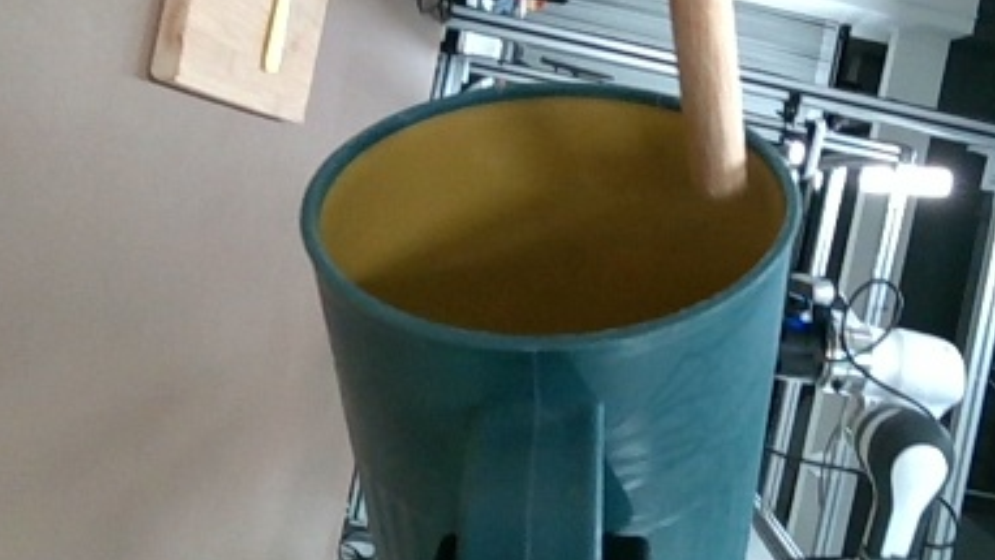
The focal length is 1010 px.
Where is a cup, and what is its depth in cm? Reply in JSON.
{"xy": [511, 235], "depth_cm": 20.1}
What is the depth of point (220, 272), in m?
0.829
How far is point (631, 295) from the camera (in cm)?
20.4
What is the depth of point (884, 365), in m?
1.235
